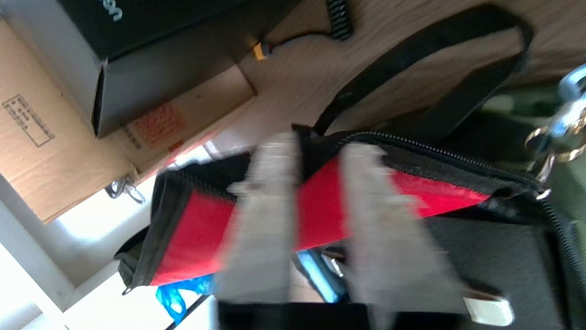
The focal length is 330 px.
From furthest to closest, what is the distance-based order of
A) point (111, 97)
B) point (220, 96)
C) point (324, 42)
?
1. point (220, 96)
2. point (324, 42)
3. point (111, 97)

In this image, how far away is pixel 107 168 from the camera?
1.454 feet

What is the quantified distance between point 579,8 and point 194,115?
453 millimetres

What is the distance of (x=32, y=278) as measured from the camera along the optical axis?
623mm

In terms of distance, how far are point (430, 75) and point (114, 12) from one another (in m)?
0.287

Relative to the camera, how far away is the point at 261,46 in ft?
1.576

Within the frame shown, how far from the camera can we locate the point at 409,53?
0.331m

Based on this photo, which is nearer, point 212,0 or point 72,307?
point 212,0

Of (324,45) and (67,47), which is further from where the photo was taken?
(324,45)

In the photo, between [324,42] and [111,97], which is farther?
[324,42]

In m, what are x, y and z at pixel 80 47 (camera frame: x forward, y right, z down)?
(0.234, -0.154, -0.085)

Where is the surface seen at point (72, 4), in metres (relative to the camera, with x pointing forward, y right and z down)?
(0.214, -0.146, -0.106)

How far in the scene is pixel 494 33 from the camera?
0.274 meters

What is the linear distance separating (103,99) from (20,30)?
0.208m

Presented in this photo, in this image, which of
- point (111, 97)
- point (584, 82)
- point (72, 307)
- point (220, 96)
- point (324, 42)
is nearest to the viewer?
point (584, 82)

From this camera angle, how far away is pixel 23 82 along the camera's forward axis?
1.355ft

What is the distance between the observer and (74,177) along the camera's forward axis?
0.427 m

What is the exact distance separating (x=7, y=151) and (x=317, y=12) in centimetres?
42.0

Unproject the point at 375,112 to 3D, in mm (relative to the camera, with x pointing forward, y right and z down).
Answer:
(411, 103, -65)

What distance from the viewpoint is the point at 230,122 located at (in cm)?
65.8

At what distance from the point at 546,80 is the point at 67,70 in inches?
17.21

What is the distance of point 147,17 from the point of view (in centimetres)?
23.5

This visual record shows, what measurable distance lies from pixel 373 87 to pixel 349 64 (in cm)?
4.9
